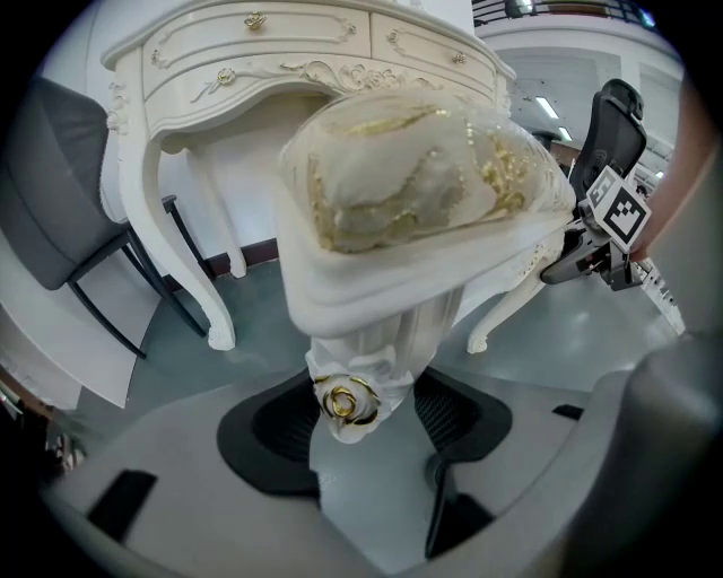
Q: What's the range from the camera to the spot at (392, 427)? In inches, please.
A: Depth: 11.5 inches.
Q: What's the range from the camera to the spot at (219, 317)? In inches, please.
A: Depth: 14.3 inches.
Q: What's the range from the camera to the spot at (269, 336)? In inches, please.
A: Depth: 17.4 inches.
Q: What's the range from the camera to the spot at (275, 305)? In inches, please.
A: Depth: 21.0 inches.
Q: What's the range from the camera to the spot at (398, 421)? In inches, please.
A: Depth: 11.8 inches.
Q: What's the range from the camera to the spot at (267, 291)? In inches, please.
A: Depth: 22.8 inches.
